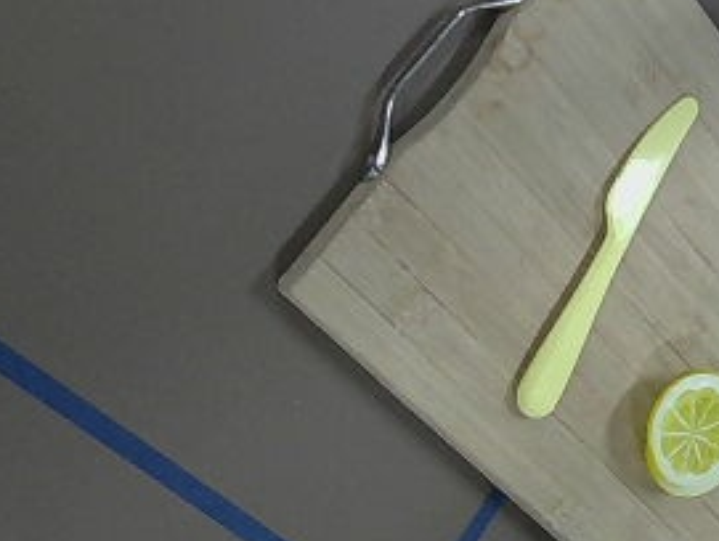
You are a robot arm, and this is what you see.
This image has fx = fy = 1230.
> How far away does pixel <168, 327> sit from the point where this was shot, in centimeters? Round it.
about 52 cm
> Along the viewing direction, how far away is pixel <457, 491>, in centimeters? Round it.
about 59 cm
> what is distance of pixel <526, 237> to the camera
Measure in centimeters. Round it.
about 56 cm
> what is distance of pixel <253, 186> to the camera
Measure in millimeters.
about 521 mm
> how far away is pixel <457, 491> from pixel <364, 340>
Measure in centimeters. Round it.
about 10 cm
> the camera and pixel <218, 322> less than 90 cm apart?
yes
